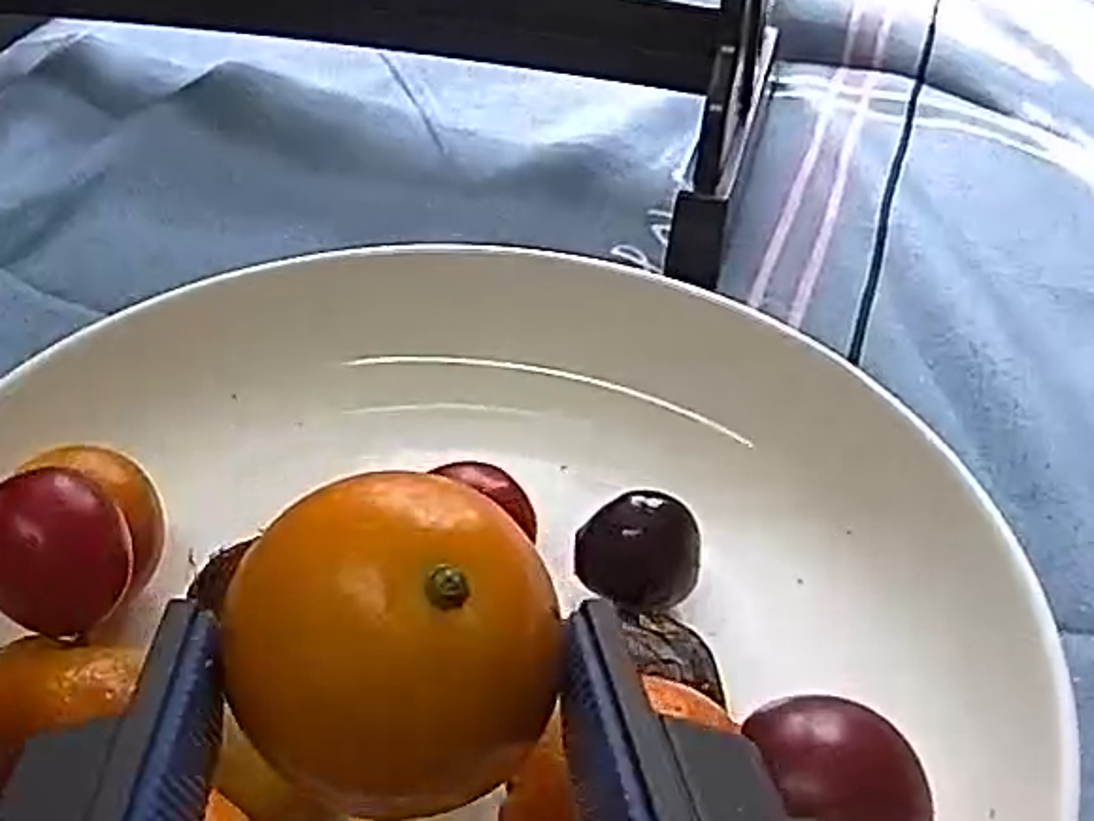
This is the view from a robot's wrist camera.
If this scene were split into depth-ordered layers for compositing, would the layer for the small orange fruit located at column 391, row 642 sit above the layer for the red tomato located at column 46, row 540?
yes
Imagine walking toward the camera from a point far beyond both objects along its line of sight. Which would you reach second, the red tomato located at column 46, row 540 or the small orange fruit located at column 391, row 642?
the small orange fruit
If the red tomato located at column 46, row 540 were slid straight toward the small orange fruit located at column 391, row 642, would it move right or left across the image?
right
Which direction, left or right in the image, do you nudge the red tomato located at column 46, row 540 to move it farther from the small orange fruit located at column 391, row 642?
left
